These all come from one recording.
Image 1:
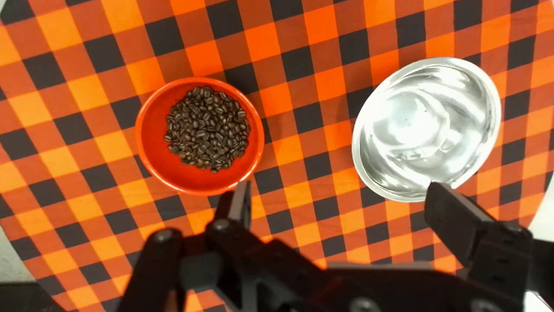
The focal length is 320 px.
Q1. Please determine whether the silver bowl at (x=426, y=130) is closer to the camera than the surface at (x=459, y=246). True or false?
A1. false

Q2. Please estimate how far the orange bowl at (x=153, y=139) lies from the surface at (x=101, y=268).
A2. roughly 273 millimeters

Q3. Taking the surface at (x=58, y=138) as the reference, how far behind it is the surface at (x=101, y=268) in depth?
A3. roughly 89 millimeters

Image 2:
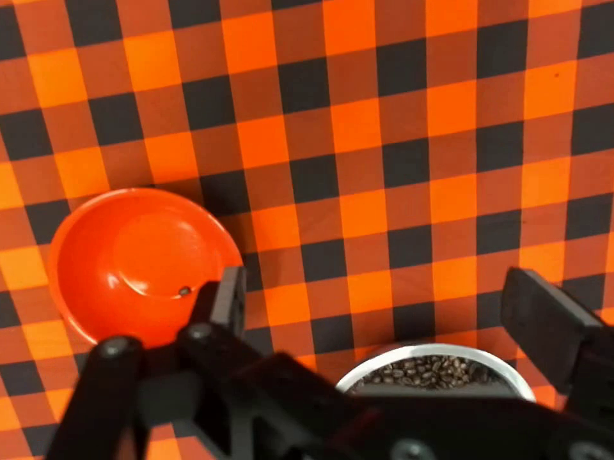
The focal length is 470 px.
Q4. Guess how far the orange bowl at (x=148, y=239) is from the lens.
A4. roughly 430 millimeters

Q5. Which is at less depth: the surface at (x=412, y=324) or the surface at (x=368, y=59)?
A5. the surface at (x=368, y=59)

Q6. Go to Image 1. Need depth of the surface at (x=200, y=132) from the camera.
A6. roughly 429 millimeters

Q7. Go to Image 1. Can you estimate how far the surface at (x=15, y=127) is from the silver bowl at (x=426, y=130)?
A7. roughly 593 millimeters

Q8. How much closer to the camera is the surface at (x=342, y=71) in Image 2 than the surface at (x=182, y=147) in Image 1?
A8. 64 millimeters

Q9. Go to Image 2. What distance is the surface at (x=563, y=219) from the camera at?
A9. roughly 442 millimeters

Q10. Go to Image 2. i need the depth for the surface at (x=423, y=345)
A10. roughly 399 millimeters

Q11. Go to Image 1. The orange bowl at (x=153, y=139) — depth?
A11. roughly 435 millimeters

